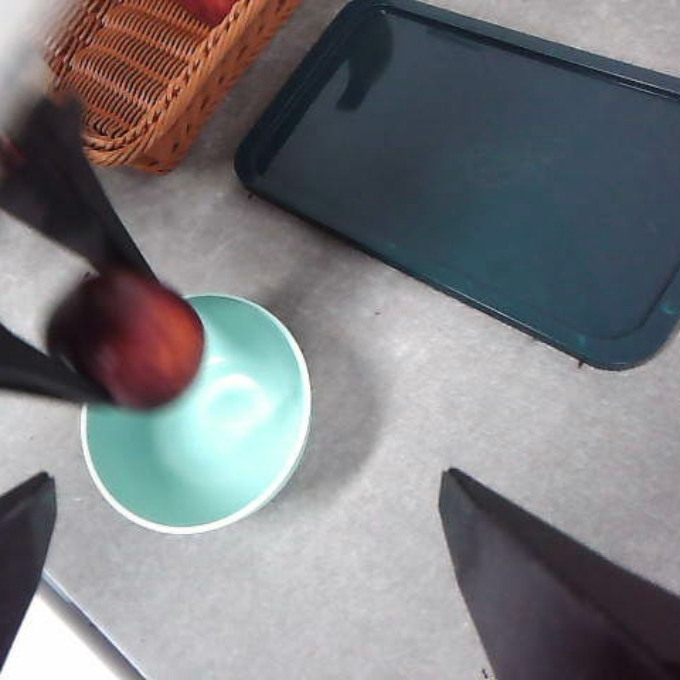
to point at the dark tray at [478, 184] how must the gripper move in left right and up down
right by 130 millimeters and up by 22 millimeters
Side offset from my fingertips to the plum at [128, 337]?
left by 43 millimeters
